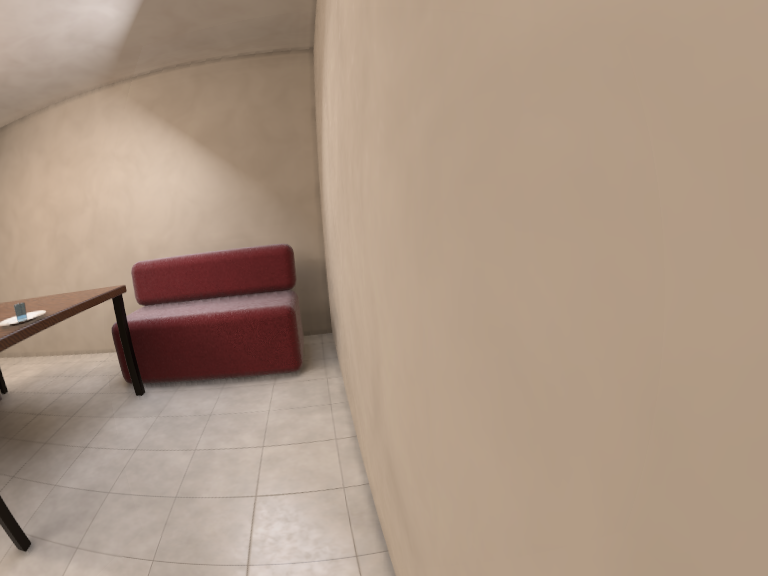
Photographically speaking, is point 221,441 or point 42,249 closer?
point 221,441

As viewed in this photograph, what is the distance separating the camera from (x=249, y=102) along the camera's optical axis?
2655 millimetres

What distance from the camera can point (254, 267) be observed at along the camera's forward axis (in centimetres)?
256.9

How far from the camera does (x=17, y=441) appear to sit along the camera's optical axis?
46.26 inches

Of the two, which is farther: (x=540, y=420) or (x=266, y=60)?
(x=266, y=60)

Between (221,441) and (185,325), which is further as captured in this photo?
(185,325)

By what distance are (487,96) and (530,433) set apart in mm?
185

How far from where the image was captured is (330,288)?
254.0 cm

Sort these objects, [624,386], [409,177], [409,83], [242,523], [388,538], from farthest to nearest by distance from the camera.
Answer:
[242,523] > [388,538] > [409,177] > [409,83] > [624,386]

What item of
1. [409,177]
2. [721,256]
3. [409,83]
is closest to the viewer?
[721,256]

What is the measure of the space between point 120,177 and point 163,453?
2.500 m

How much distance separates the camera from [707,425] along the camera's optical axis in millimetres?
67

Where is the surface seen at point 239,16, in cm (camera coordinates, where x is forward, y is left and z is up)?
(191.3, 104.4, 196.3)

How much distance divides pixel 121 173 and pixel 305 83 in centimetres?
185.8

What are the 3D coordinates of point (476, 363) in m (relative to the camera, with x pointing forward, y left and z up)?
(0.233, -0.063, -0.051)

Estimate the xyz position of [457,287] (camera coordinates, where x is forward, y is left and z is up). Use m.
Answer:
(0.255, -0.053, 0.000)

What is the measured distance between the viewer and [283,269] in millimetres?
2618

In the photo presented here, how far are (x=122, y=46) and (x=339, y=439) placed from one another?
10.391 feet

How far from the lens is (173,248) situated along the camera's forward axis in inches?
108.11

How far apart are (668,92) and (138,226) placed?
11.358ft

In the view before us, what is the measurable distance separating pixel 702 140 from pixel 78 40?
3207mm

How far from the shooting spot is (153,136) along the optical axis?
2.517m

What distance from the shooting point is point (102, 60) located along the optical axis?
6.090 ft
